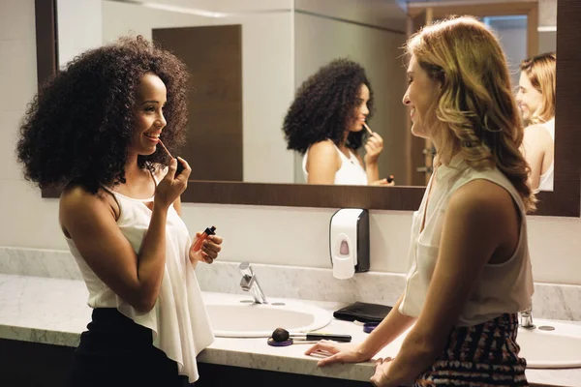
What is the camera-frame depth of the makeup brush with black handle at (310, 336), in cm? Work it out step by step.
Edges: (270, 336), (351, 336)
True span across the view ≈ 18.8 cm
Span in pixels = 351 − 270 = 81 px
Focal length ≈ 760 px
Distance from the camera = focal length × true span ÷ span in pixels = 760 × 18.8 ÷ 81 = 176.4 cm
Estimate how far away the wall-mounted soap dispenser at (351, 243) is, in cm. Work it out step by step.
Edges: (348, 208), (348, 279)
True span across the view ≈ 19.6 cm
Span in pixels = 279 − 208 = 71 px
Distance from the camera = focal length × true span ÷ span in pixels = 760 × 19.6 ÷ 71 = 209.8 cm
